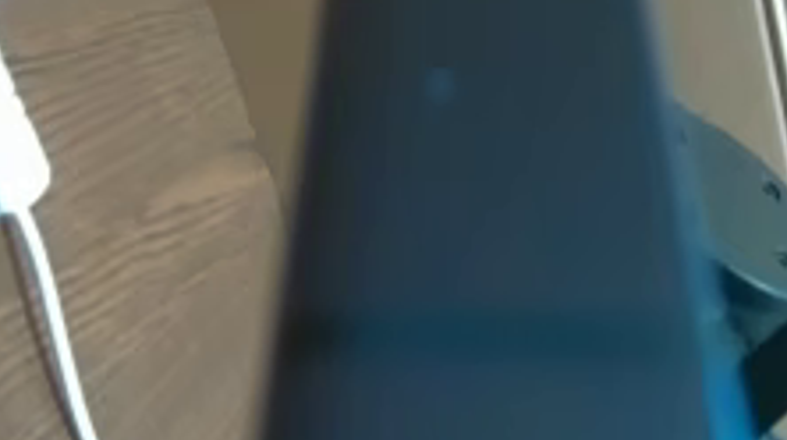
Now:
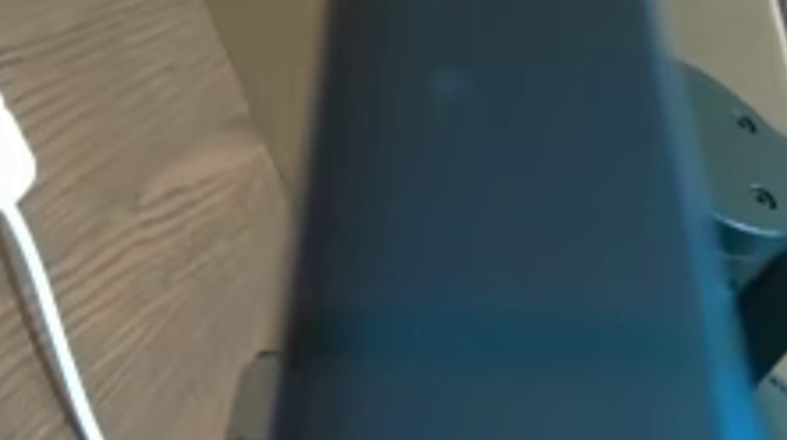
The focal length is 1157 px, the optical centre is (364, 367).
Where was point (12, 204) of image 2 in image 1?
[25, 208]
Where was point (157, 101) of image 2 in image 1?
[168, 119]
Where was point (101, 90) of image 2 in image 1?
[115, 105]
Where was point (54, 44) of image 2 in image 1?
[74, 57]
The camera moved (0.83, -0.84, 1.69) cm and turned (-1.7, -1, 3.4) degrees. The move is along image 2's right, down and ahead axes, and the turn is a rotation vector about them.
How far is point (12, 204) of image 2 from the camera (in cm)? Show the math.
Same point in image 1: (25, 208)
Lens distortion: small
Without the rotation = (25, 208) rotated by (1.7, 1, -3.4) degrees = (36, 194)
Disparity in x = 36 - 12 = 24 px
Pixels from centre = 36 - 364 = -328 px
Depth = (focal length * move right - pixels from centre * move ahead) / disparity = (1157 * 0.83 - (-328) * 1.69) / 24 = (960.31 - (-554.32)) / 24 = 1514.63 / 24 = 63.1 cm
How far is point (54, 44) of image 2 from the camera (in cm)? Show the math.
Same point in image 1: (74, 57)
Lens distortion: small
Without the rotation = (74, 57) rotated by (1.7, 1, -3.4) degrees = (74, 39)
Disparity in x = 74 - 54 = 20 px
Pixels from centre = 74 - 364 = -290 px
Depth = (focal length * move right - pixels from centre * move ahead) / disparity = (1157 * 0.83 - (-290) * 1.69) / 20 = (960.31 - (-490.1)) / 20 = 1450.41 / 20 = 72.5 cm
